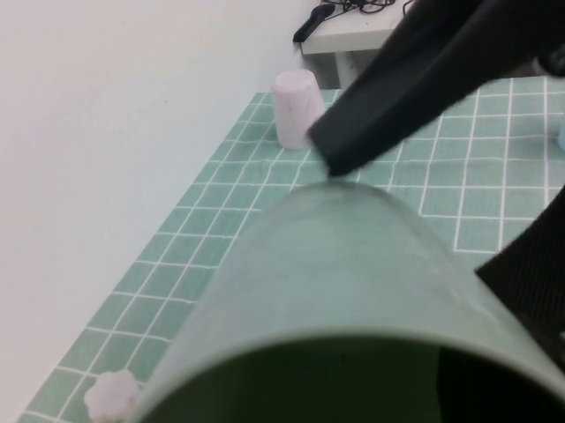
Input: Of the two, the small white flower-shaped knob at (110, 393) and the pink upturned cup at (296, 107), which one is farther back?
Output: pink upturned cup
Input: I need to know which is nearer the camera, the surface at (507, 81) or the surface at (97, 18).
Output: surface at (97, 18)
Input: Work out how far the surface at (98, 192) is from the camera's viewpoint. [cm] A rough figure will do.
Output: 52
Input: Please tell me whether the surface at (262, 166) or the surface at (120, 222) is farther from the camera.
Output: surface at (262, 166)
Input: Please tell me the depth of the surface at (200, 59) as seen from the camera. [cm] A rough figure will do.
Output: 64
